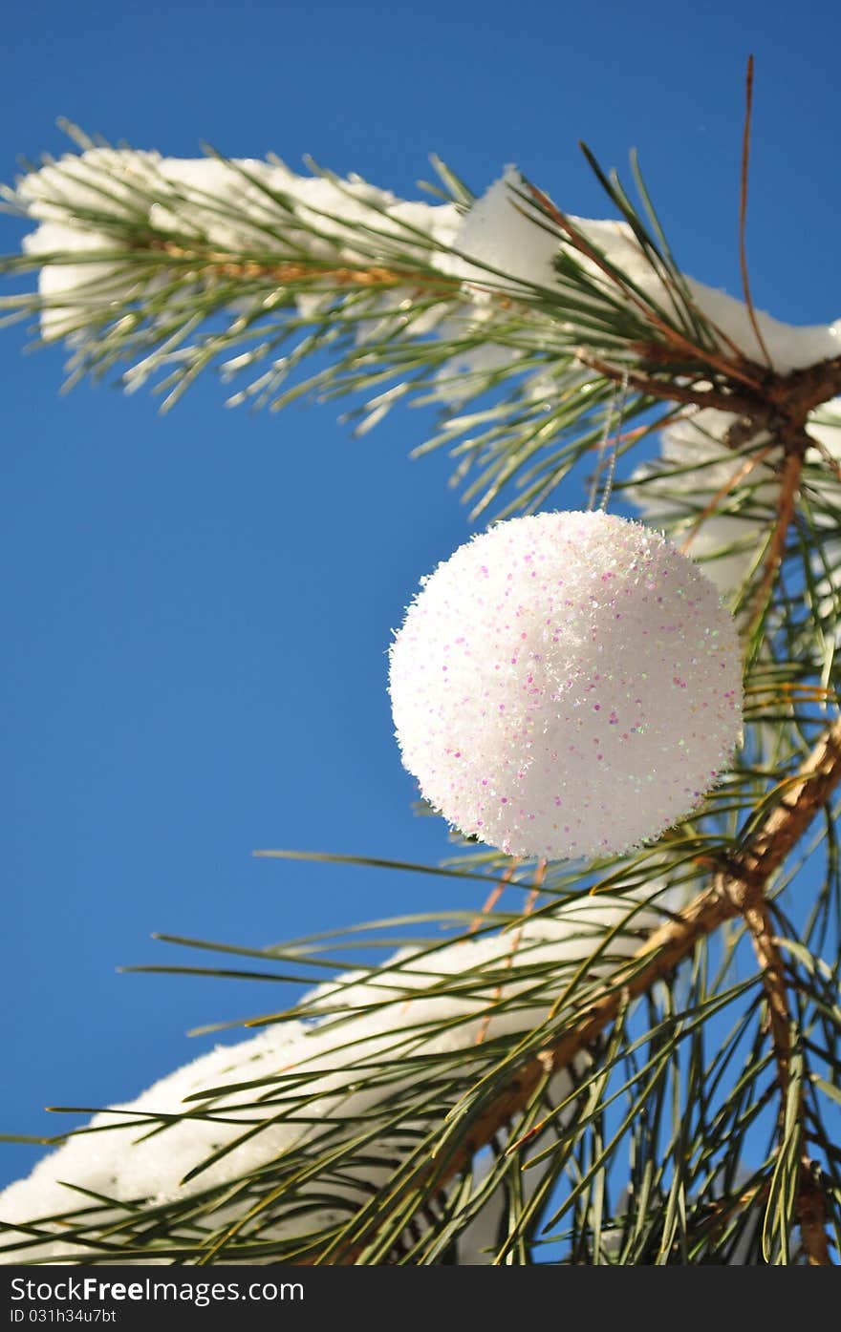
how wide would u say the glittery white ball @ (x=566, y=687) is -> Best guess: 7.0 cm.
